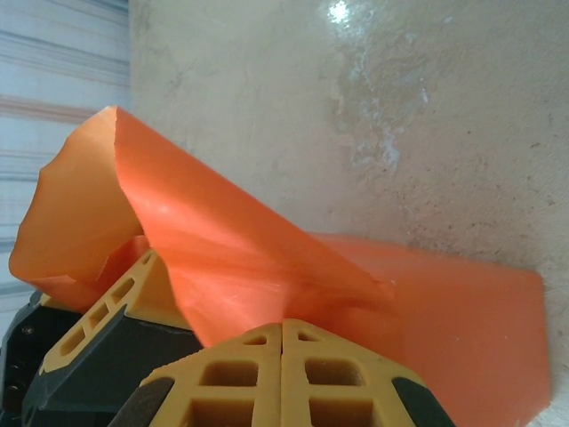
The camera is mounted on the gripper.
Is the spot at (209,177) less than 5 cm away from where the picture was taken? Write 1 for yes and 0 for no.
0
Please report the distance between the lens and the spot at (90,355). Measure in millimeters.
Approximately 112 mm.
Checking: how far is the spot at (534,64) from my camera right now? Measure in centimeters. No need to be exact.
Roughly 18 cm from the viewpoint.
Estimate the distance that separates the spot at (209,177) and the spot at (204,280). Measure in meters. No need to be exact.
They're about 0.03 m apart.
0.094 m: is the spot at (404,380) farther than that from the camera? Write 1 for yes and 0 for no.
0
